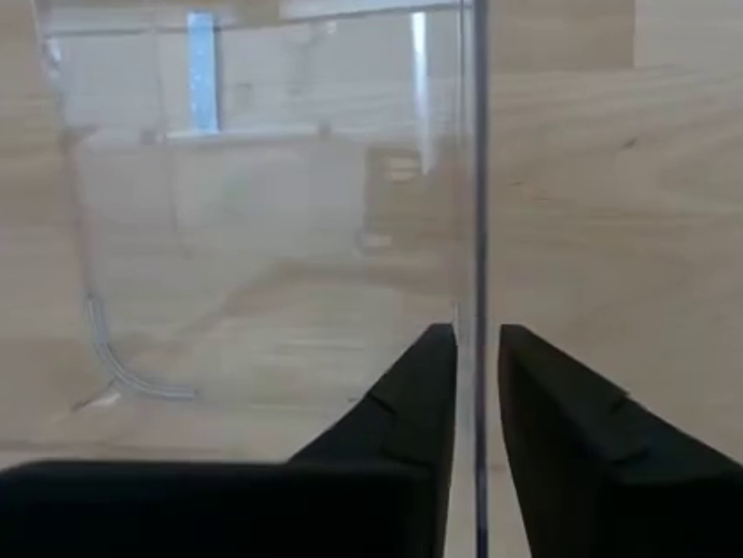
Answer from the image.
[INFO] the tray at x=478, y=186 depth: 19.3 cm
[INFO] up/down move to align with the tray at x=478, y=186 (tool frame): up by 0.6 cm
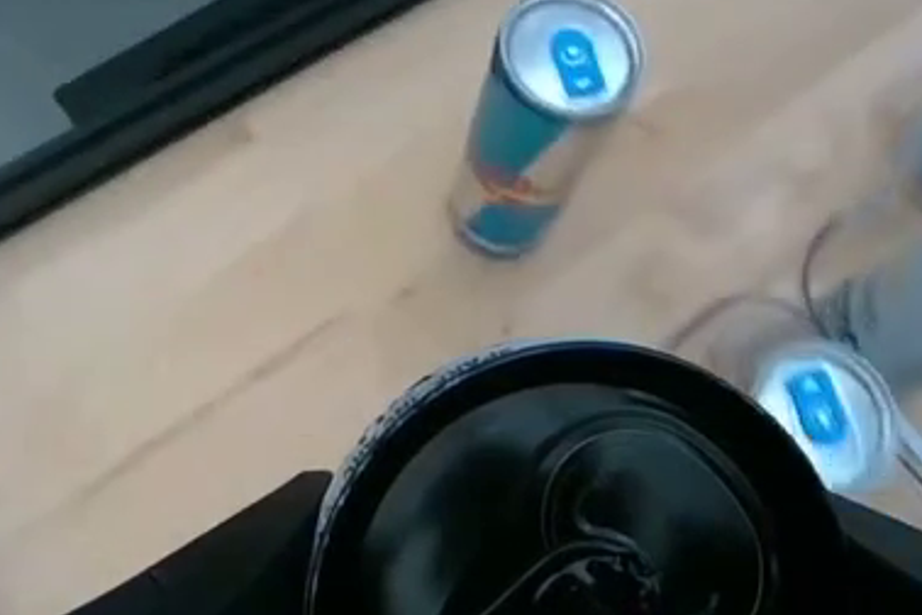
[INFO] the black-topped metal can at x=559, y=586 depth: 7.6 cm
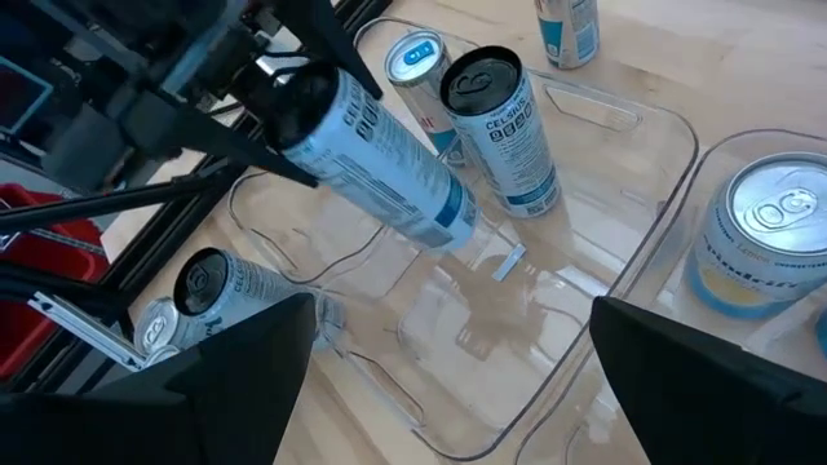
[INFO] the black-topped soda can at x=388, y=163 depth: 22.4 cm
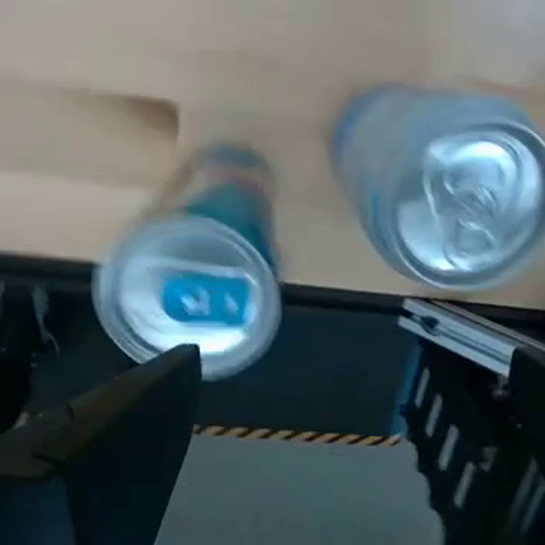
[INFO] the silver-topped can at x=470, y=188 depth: 15.3 cm
